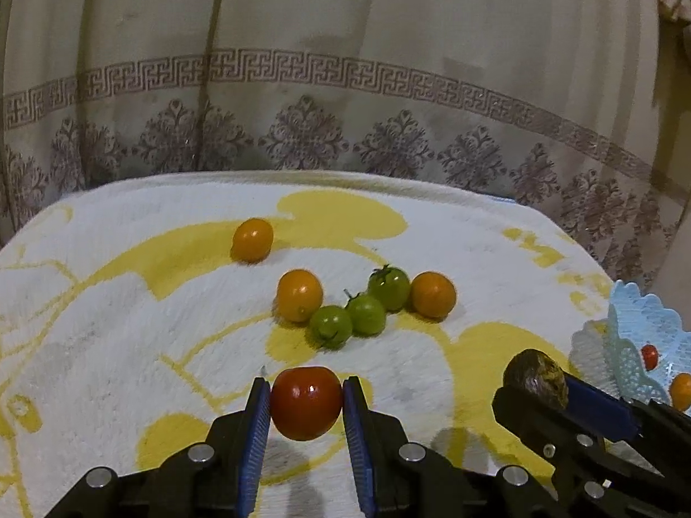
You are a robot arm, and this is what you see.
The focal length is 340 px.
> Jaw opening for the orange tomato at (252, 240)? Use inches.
1.3 inches
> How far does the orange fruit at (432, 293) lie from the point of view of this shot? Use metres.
0.256 metres
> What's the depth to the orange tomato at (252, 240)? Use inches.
11.5 inches
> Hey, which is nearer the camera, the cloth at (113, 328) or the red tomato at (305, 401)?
The red tomato
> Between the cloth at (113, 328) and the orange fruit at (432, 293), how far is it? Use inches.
9.6 inches
